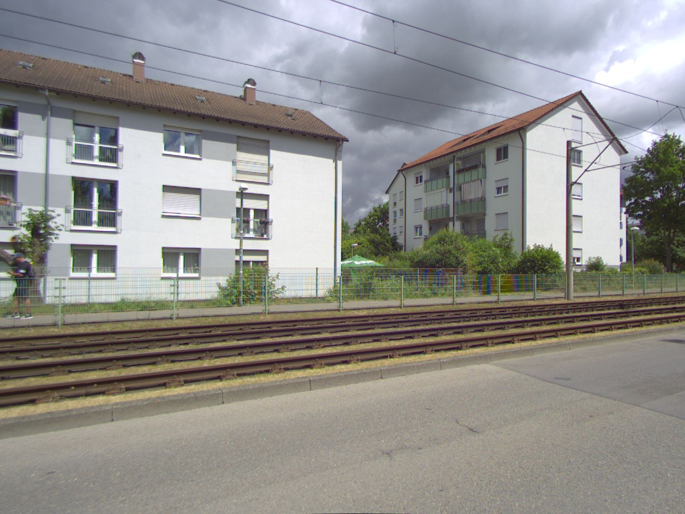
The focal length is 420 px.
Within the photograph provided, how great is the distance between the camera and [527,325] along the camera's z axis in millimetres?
10766

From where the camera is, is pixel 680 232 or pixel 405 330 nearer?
pixel 405 330

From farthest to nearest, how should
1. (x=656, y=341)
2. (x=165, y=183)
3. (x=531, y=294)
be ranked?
1. (x=165, y=183)
2. (x=531, y=294)
3. (x=656, y=341)

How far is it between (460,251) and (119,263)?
16.1 m

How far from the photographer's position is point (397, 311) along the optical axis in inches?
523

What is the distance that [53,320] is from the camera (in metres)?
10.6

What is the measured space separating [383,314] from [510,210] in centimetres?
2446

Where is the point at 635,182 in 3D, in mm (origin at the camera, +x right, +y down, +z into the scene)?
(30822, -7498, 43021)

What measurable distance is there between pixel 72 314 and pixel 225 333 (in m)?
4.09

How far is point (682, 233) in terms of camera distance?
157 ft

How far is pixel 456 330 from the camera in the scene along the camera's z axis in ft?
32.9

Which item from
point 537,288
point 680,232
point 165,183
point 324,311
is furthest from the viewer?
point 680,232

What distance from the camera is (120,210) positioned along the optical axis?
62.8 ft

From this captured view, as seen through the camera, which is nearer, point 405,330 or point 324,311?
point 405,330

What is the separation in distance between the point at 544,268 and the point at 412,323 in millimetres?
16115

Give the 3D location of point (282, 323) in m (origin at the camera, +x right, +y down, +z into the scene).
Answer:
(-1.60, 1.73, 11.46)

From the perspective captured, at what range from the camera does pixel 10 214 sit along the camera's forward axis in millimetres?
17721

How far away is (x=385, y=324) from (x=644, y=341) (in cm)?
569

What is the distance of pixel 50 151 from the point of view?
59.3 feet

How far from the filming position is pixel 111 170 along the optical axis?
19020 mm

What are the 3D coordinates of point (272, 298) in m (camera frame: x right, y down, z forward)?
(-2.54, 1.47, 15.47)

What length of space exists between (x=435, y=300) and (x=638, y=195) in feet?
142

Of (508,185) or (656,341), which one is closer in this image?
(656,341)
